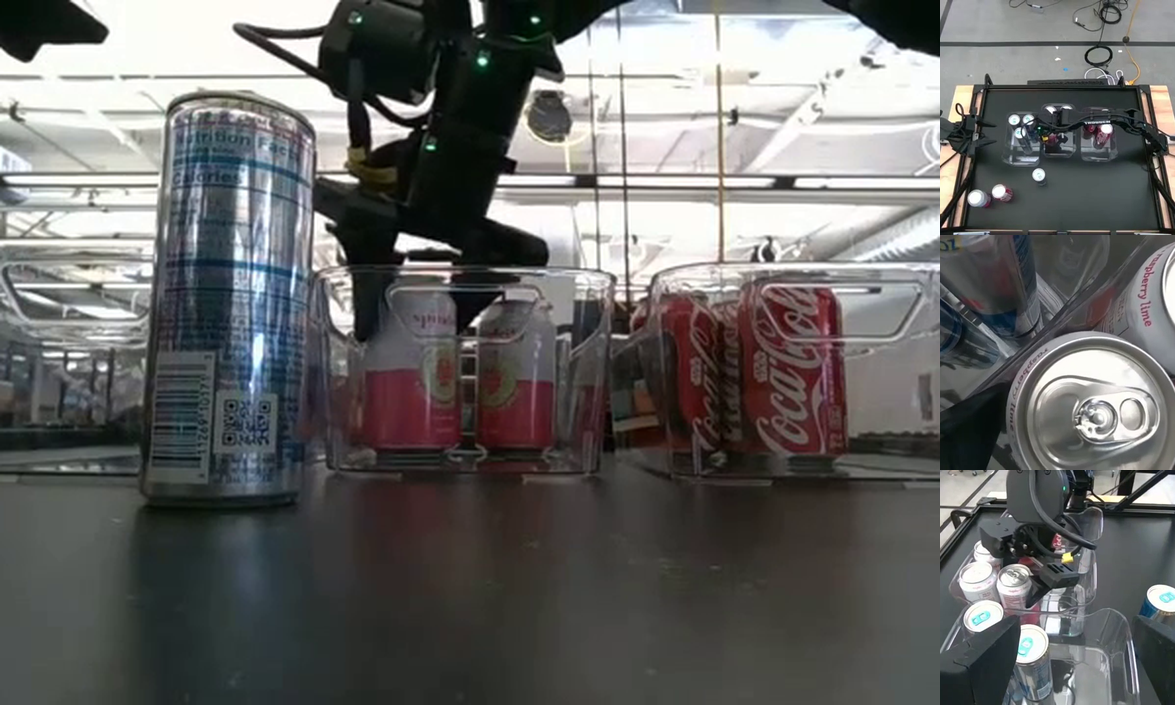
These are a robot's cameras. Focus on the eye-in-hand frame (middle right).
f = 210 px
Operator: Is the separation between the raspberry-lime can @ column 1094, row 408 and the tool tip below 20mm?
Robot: No
